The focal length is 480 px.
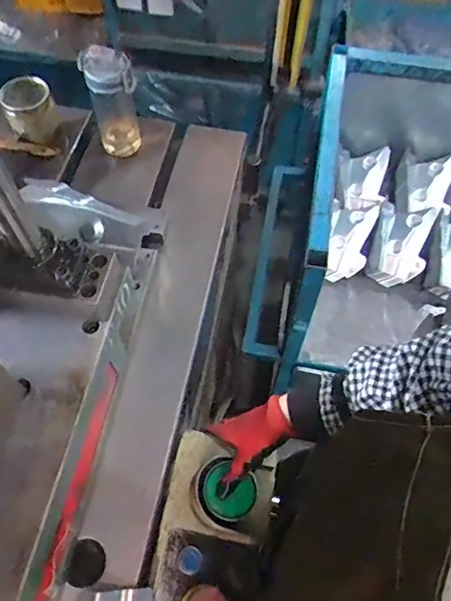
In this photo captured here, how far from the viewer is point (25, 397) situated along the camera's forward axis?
1.652 ft

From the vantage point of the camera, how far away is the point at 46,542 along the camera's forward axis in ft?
1.561

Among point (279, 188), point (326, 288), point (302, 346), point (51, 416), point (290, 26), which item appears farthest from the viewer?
point (279, 188)

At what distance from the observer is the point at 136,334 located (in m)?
0.689

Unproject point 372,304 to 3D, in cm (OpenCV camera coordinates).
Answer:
(37.2, 1.0, 121.4)

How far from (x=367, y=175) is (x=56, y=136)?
2.816 ft

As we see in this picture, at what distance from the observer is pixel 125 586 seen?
1.786 ft

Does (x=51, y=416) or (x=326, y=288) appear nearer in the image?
(x=51, y=416)

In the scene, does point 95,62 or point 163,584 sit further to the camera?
point 95,62

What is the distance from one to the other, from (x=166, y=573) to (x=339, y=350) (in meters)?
0.693

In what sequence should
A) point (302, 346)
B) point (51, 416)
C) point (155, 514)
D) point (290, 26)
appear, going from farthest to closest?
point (302, 346) > point (290, 26) > point (155, 514) > point (51, 416)

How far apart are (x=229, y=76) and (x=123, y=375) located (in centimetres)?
144.4

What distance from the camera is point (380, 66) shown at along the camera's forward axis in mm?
1102

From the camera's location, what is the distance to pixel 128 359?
663mm

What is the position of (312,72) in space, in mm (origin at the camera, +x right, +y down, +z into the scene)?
(279, -735, 1544)

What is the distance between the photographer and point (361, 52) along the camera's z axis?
42.65 inches

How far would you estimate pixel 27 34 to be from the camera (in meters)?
1.899

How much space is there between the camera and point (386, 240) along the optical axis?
1.220 metres

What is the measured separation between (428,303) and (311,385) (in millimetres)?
376

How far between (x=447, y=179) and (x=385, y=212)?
0.227 metres

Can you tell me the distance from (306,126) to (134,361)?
0.799 meters

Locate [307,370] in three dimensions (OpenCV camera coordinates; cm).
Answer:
(19.2, 16.6, 112.9)

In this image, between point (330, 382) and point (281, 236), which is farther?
point (281, 236)
